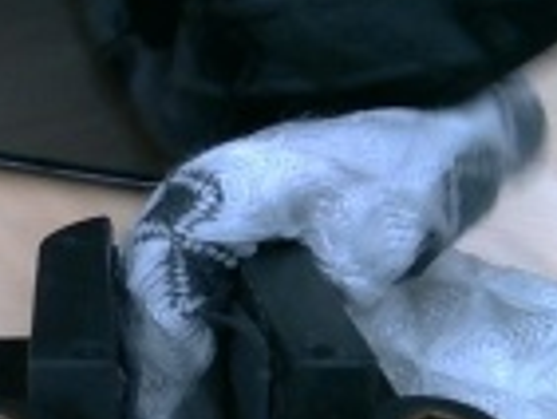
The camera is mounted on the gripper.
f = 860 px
<question>Please report the distance between the lens and the white patterned cloth near (444,330). Report lengths in cm.</question>
<answer>10.0 centimeters</answer>
<question>Let me know the depth of the spot at (61,377). Report lengths in cm.</question>
<answer>7.0 centimeters</answer>
<question>Which object has the greater depth, the spot at (333,353) or the spot at (108,199)?</question>
<answer>The spot at (108,199)</answer>
<question>What's the spatial distance between the spot at (483,334) and the spot at (61,377)? Report lengths in cm.</question>
<answer>5.0 centimeters</answer>
<question>Could you estimate how far the spot at (84,124) is from the camera? Report lengths in cm.</question>
<answer>9.8 centimeters</answer>
<question>How far is the spot at (65,243) from where the picture was taken? Report lengths in cm.</question>
<answer>8.9 centimeters</answer>
<question>I want to know how far the spot at (483,334) is from the camera. Report lengths in cm.</question>
<answer>10.1 centimeters</answer>
<question>Determine the distance from the spot at (203,207) to the white patterned cloth near (444,330). Report lengths in cm.</question>
<answer>3.2 centimeters</answer>
